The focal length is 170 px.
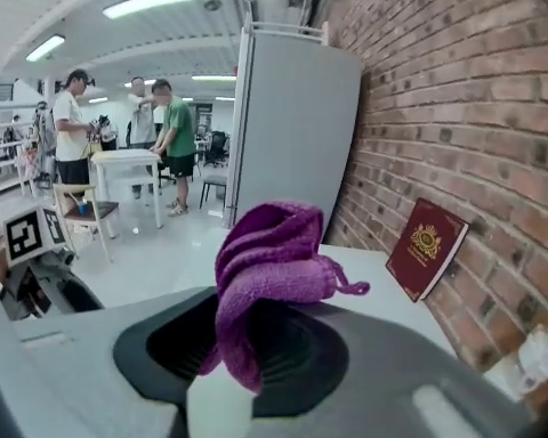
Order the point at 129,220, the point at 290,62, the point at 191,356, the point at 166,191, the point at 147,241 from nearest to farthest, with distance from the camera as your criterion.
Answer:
the point at 191,356, the point at 290,62, the point at 147,241, the point at 129,220, the point at 166,191

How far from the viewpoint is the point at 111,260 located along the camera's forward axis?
1014 millimetres

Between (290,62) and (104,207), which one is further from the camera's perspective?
(104,207)

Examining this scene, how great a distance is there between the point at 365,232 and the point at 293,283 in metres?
0.75

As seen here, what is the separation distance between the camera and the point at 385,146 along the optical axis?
620mm

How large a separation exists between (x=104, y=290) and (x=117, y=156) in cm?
117.1

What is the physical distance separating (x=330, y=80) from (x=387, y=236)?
2.217 feet

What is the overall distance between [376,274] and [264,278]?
51.8 centimetres

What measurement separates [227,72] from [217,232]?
4.74 m

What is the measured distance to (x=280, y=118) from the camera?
685 mm

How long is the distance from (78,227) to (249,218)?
89.14 inches

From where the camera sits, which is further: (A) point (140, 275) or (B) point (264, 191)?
(A) point (140, 275)

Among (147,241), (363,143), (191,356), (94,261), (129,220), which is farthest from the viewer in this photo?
(129,220)

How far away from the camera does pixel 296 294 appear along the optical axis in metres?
0.08

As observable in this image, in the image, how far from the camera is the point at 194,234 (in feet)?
5.65

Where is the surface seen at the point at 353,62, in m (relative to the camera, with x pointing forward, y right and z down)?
(0.596, 0.402, -0.686)

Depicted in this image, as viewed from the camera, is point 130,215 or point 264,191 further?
point 130,215

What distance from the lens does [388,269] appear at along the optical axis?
495 mm

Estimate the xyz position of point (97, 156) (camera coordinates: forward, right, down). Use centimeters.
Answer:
(101.9, -162.4, -56.6)

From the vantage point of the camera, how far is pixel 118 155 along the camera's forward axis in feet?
3.78

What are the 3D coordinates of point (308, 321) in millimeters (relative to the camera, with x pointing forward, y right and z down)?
(70, 16, 43)

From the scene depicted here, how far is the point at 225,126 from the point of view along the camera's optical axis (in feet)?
12.78

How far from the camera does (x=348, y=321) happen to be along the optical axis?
0.222ft
